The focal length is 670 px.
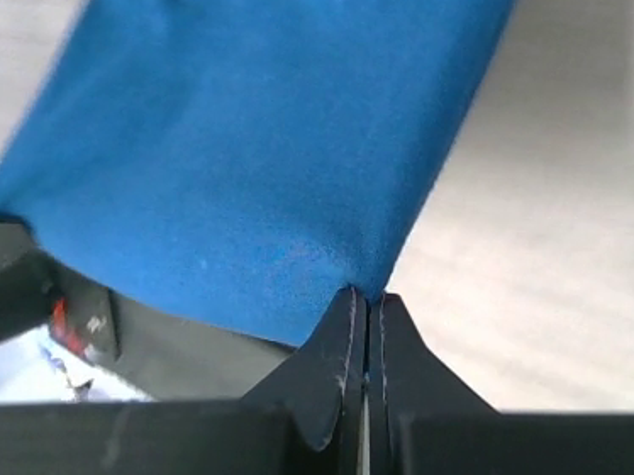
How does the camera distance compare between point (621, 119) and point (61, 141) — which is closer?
point (621, 119)

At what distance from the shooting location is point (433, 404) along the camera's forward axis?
0.082m

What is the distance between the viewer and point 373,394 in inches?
3.42

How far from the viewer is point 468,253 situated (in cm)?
27.5

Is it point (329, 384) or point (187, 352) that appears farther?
point (187, 352)

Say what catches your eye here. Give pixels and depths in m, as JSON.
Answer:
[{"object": "cloth", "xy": [295, 65], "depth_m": 0.270}]

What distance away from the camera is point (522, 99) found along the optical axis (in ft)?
0.767

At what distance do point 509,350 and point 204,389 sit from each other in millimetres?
253

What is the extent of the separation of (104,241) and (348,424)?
0.242 m

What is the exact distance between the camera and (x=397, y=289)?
311 millimetres

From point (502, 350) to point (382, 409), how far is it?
21.3cm

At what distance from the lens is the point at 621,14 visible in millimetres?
200

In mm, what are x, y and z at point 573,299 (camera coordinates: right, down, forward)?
(99, 24, 247)

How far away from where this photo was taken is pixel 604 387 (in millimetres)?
250

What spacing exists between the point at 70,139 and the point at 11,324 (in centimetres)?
25.9

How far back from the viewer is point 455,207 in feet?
0.892

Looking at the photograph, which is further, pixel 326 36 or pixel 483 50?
pixel 326 36

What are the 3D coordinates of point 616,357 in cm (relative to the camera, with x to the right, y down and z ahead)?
(11.3, 4.5, 24.2)
